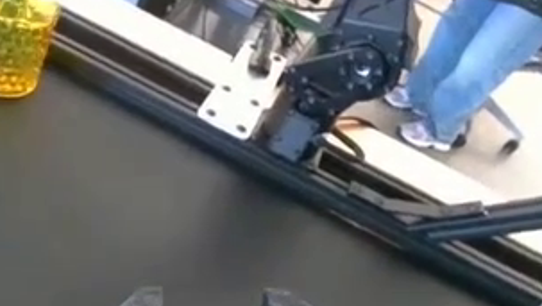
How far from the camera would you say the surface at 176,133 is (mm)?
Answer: 515 mm.
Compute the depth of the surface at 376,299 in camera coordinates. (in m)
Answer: 0.459 m.
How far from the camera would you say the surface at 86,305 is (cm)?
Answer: 33.4 cm.
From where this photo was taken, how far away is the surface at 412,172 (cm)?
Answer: 63.7 cm.
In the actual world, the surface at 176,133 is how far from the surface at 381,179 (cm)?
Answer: 19.7 cm.
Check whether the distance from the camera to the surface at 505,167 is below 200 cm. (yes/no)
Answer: No.
